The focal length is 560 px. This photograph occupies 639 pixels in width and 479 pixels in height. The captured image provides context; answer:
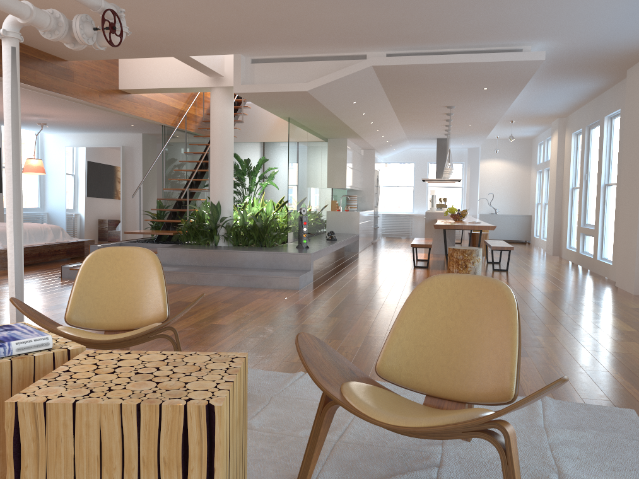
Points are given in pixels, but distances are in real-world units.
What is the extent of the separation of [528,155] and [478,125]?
456 cm

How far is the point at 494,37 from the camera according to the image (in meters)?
5.66

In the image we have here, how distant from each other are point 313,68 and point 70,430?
222 inches

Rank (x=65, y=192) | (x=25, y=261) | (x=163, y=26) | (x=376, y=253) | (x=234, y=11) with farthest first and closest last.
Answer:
(x=65, y=192)
(x=376, y=253)
(x=25, y=261)
(x=163, y=26)
(x=234, y=11)

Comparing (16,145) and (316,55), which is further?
(316,55)

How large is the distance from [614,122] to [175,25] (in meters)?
6.37

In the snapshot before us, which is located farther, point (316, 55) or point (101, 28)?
point (316, 55)

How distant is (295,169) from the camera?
8.81 m

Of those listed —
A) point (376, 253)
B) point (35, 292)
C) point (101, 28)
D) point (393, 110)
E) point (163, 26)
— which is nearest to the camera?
point (101, 28)

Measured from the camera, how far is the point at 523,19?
16.8 ft

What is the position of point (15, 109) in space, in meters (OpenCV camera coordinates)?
(-2.15, -0.92, 3.96)

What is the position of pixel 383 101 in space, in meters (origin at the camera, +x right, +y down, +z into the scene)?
(0.94, -2.03, 8.22)

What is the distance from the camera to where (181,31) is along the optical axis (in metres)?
5.62

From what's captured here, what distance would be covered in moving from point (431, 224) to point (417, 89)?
13.7ft

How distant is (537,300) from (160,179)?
9354 mm

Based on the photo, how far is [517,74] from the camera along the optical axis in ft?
21.3

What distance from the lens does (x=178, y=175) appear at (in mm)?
10226

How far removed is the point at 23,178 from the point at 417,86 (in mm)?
8560

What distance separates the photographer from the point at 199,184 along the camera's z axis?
371 inches

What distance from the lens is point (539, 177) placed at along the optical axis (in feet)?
45.5

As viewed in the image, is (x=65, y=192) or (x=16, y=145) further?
(x=65, y=192)

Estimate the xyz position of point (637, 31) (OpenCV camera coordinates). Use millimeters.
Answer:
(3070, -2007, 5404)

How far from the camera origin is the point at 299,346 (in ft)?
6.61
